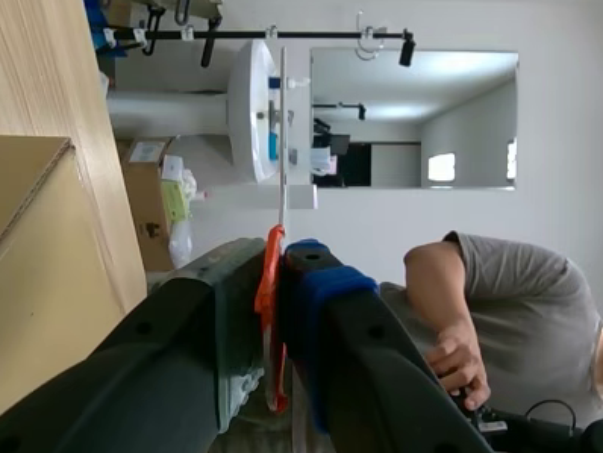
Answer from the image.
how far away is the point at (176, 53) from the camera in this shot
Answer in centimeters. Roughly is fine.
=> It's roughly 234cm from the lens.
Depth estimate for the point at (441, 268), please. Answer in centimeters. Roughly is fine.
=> Around 96cm.
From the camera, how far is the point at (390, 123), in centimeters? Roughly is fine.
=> Its depth is about 257cm.
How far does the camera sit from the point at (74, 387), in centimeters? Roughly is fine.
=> The depth is 7cm.
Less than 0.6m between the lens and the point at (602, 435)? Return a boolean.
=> false
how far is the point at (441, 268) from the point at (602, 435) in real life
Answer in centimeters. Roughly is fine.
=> Around 37cm, point to point.
